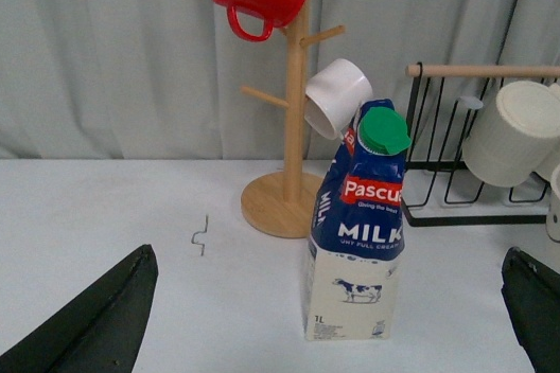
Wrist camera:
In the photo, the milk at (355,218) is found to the right of the gripper.
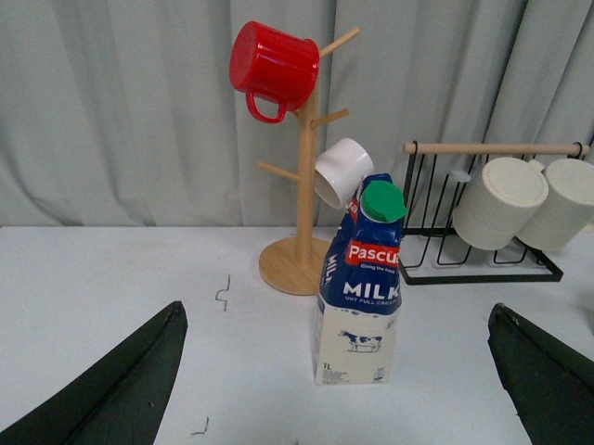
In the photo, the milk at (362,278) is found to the right of the gripper.
